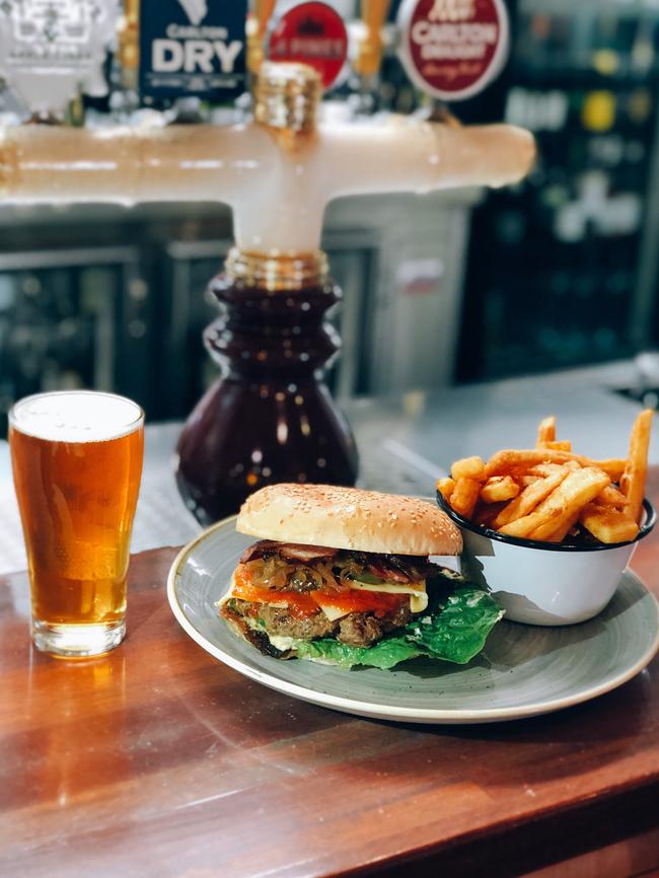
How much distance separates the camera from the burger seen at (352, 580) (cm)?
Roughly 85.6 cm

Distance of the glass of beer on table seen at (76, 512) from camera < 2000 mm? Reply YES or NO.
YES

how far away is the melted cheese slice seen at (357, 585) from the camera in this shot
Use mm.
Roughly 855 mm

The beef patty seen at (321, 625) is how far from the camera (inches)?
Roughly 33.5 in

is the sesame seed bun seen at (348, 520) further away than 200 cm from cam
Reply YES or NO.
NO

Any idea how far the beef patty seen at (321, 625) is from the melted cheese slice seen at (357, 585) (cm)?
Roughly 2.6 cm

